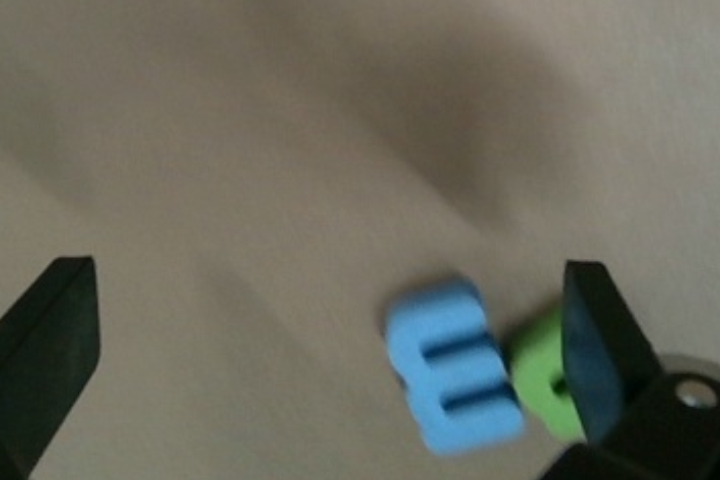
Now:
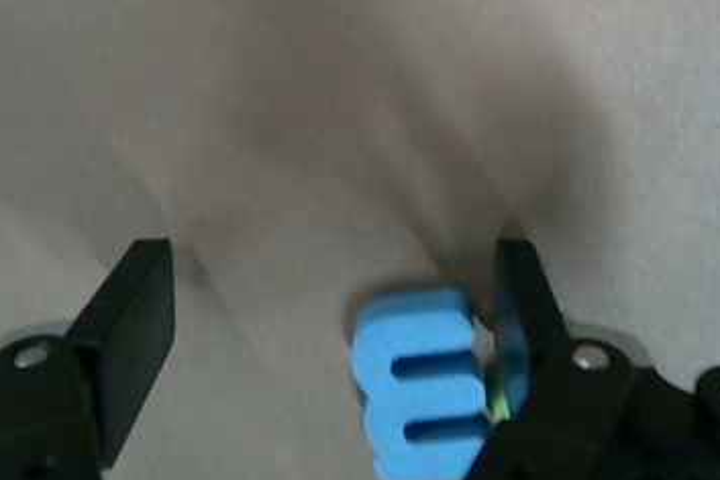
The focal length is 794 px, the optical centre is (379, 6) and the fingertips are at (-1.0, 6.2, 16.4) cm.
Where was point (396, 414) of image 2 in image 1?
[430, 390]
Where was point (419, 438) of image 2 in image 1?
[456, 411]
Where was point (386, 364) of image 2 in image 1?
[416, 348]
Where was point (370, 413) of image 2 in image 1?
[411, 395]
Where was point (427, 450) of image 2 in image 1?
[465, 421]
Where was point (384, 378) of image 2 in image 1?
[409, 356]
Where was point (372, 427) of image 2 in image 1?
[415, 407]
